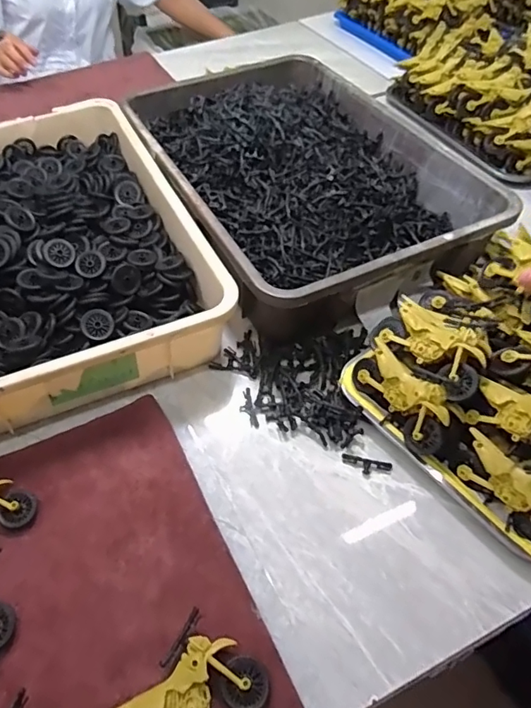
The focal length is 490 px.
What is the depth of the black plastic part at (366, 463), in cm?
49.5
